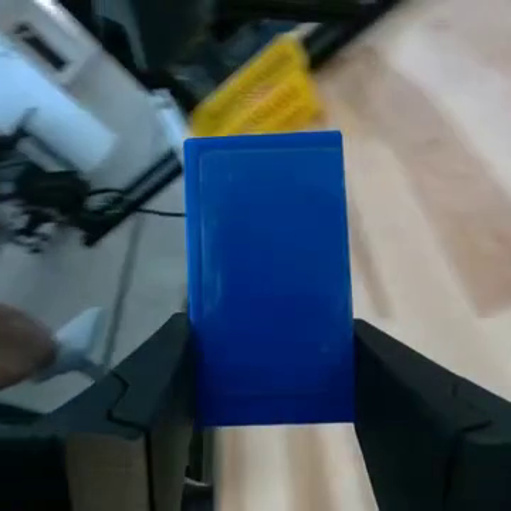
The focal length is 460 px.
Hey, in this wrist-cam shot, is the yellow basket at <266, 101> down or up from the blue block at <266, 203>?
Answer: up
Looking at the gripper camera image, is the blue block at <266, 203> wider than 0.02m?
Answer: yes
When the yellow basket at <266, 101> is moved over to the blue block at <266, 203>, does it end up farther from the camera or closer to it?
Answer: closer
